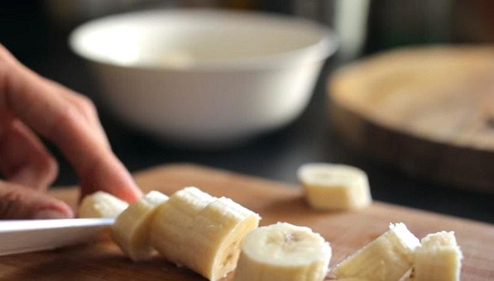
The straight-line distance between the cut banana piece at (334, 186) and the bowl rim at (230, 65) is 10.7 centimetres.
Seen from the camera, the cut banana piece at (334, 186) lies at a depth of 53.3 centimetres.
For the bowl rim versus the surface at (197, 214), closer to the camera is the surface at (197, 214).
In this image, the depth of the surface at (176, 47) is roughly 70.6 centimetres.
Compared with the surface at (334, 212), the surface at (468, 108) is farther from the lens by 13.1 centimetres.
